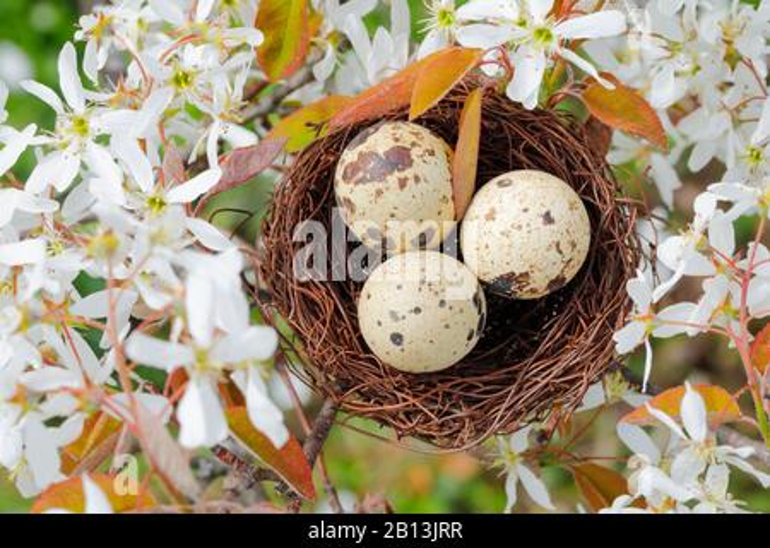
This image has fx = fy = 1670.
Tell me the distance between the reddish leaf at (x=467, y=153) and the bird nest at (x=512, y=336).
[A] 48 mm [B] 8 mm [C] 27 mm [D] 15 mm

A

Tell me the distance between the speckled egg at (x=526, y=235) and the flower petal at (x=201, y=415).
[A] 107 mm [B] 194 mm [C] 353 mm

A

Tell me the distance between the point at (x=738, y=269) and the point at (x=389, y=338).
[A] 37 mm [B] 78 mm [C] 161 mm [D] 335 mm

B

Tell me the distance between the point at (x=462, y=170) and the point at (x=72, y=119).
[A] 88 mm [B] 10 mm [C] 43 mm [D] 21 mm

A

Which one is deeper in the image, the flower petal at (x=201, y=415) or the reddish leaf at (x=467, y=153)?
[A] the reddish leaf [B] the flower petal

A

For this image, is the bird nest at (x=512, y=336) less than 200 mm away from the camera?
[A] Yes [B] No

B

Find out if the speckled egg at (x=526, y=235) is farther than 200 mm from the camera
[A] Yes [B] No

A

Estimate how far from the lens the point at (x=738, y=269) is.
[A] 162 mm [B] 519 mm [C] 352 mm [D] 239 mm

C

